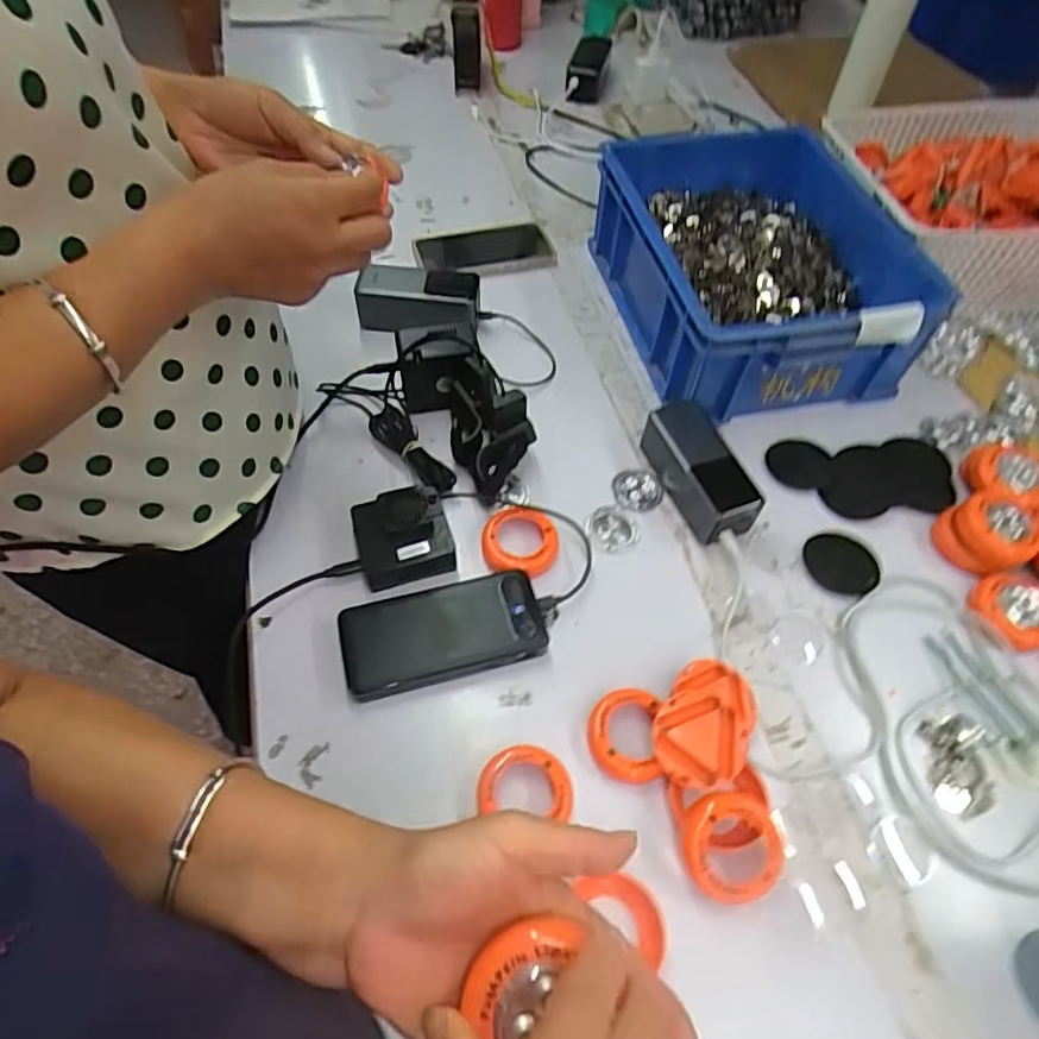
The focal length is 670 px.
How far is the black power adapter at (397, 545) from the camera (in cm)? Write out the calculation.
Opposite edges: (356, 549), (448, 524)
Physical size ≈ 8.0 cm
Size in pixels = √((448 - 356)² + (549 - 524)²) = 95 px
Depth = focal length × physical size / size in pixels = 670 × 8.0 / 95 = 56.4 cm
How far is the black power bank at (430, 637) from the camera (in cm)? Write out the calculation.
Opposite edges: (342, 660), (543, 610)
Physical size ≈ 16.5 cm
Size in pixels = √((543 - 342)² + (660 - 610)²) = 207 px
Depth = focal length × physical size / size in pixels = 670 × 16.5 / 207 = 53.4 cm
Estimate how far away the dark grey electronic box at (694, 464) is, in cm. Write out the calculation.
Opposite edges: (658, 408), (741, 535)
Physical size ≈ 14.2 cm
Size in pixels = √((741 - 658)² + (535 - 408)²) = 152 px
Depth = focal length × physical size / size in pixels = 670 × 14.2 / 152 = 62.6 cm
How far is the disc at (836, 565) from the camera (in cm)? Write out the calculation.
Opposite edges: (804, 566), (879, 566)
Physical size ≈ 6.7 cm
Size in pixels = 879 - 804 = 75 px
Depth = focal length × physical size / size in pixels = 670 × 6.7 / 75 = 59.9 cm
